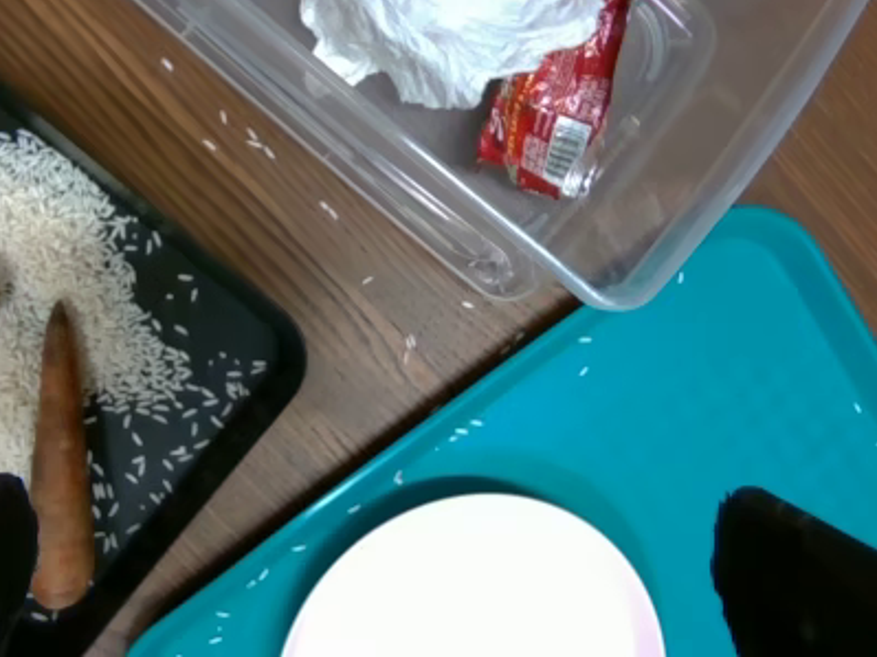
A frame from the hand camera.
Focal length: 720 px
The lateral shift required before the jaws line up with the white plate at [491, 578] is 5 centimeters to the right.
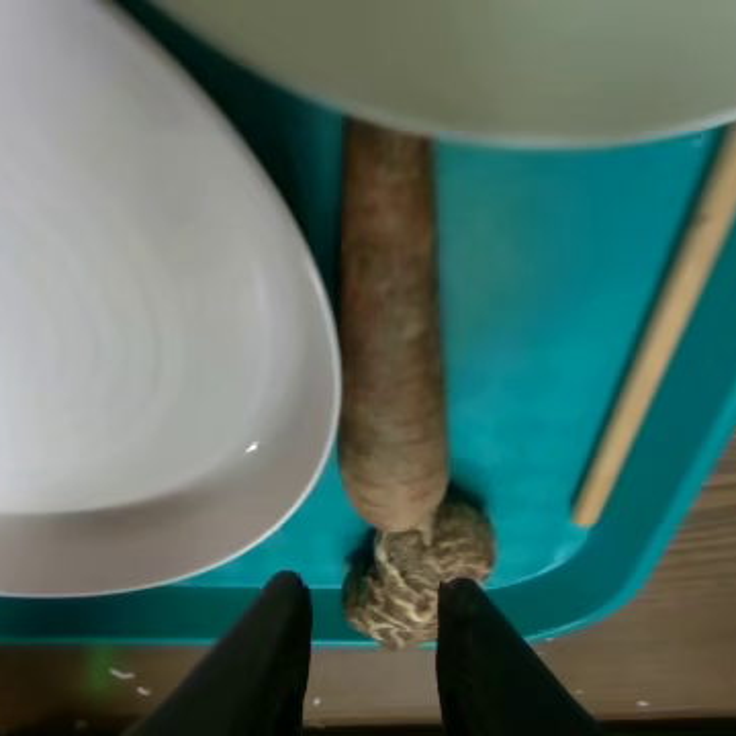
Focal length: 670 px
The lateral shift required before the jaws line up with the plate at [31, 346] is 8 centimeters to the left.
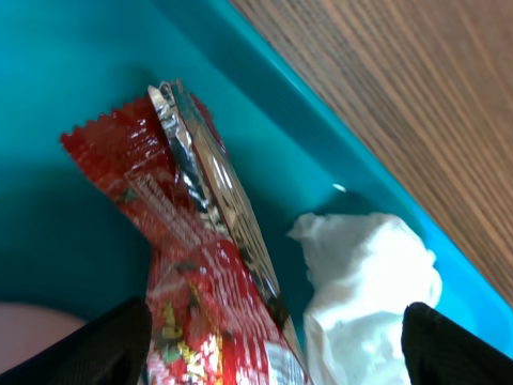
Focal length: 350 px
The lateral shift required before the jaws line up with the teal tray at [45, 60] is 7 centimeters to the left.
